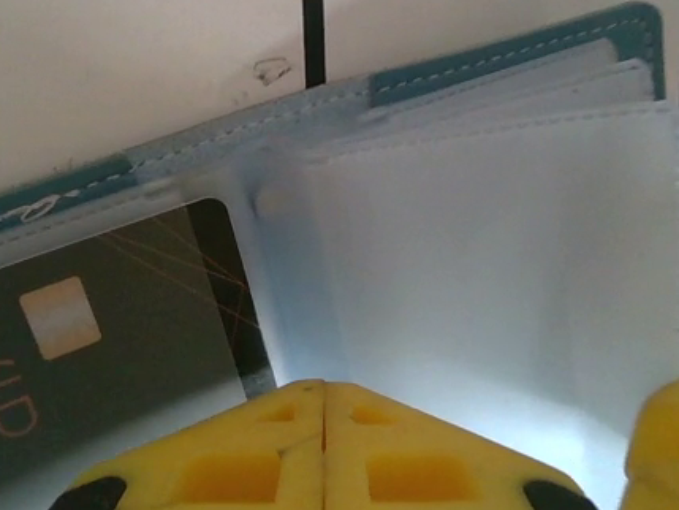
Question: Do we move right or left to line up with the black card?
Answer: left

Question: The black card — depth in metres? Number only.
Answer: 0.090

